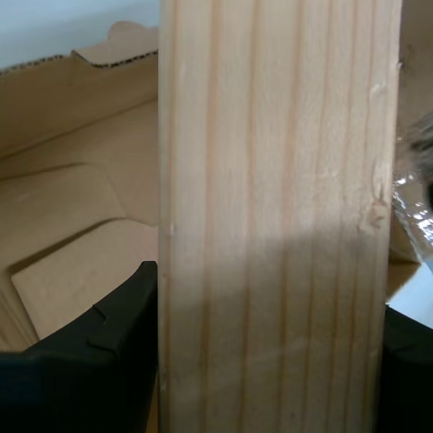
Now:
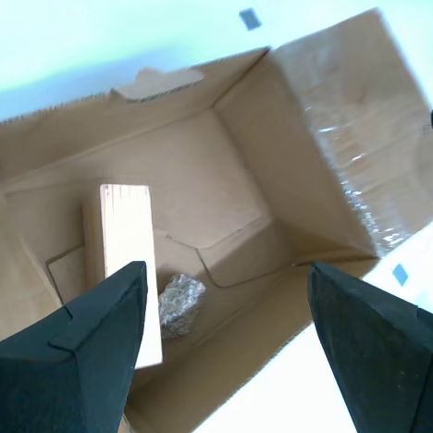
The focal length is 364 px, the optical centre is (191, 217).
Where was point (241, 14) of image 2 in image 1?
out of view
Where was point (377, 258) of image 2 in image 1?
[414, 265]
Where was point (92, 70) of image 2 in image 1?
[64, 28]
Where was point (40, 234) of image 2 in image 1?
out of view
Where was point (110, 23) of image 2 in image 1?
out of view
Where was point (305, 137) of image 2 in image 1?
hidden
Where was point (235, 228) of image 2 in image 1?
hidden
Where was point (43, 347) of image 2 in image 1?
on the gripper
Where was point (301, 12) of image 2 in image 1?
out of view
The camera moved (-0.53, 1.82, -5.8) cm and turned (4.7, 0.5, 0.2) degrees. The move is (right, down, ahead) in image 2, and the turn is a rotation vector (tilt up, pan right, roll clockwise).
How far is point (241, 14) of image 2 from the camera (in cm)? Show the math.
Match in image 1: out of view, so can't triangulate
Estimated depth ≈ 42.7 cm
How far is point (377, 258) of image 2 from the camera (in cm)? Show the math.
Match in image 1: (414, 265)
Lens distortion: small
Corrected for the turn = (414, 265) rotated by (-4.7, -0.5, -0.2) degrees = (413, 295)
Shift in y = 295 - 258 = 37 px
Pixels from centre = 295 - 217 = 78 px
Depth = (focal length · move down - pixels from centre · move ahead) / shift = (364 · 1.82 - 78 · (-5.8)) / 37 = (662.48 - (-452.4)) / 37 = 1114.88 / 37 = 30.1 cm
